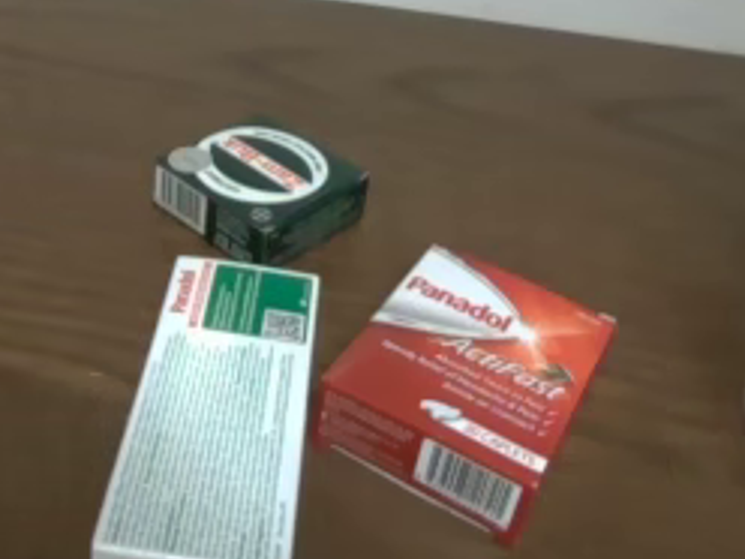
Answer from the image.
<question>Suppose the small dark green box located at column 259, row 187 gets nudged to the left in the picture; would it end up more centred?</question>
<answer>No</answer>
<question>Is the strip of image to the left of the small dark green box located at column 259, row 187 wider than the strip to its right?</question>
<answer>No</answer>
